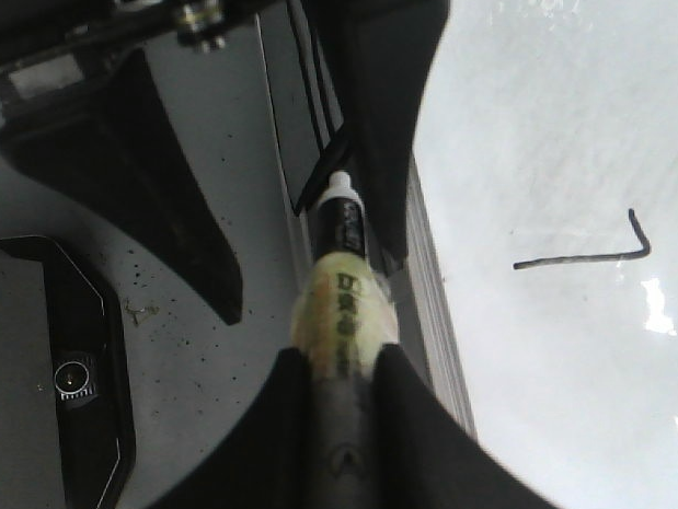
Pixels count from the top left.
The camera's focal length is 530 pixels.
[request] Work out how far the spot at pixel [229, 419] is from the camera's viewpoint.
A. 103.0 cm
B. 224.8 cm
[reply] A. 103.0 cm
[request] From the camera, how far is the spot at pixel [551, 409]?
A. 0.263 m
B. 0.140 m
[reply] A. 0.263 m
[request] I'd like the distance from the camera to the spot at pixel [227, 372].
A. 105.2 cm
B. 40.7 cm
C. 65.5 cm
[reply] A. 105.2 cm
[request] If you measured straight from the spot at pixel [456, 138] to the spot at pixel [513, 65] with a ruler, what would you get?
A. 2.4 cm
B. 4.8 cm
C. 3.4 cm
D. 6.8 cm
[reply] B. 4.8 cm
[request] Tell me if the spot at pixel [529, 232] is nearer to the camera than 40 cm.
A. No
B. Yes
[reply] B. Yes
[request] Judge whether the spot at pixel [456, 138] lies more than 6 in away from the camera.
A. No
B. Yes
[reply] B. Yes
